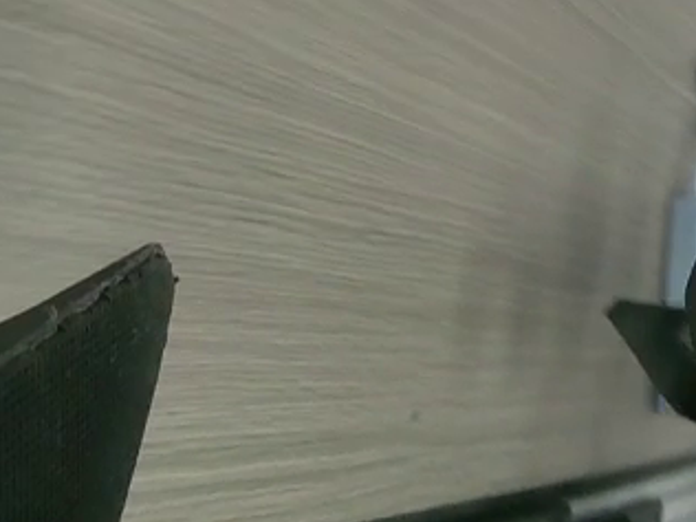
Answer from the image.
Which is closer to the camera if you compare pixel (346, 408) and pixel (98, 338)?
pixel (98, 338)
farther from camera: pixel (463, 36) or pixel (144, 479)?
pixel (463, 36)
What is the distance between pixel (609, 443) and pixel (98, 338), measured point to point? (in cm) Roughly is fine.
54
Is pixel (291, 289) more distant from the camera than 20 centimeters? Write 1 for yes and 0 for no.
1
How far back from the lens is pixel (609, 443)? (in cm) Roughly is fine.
60
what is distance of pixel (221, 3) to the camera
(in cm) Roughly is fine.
29
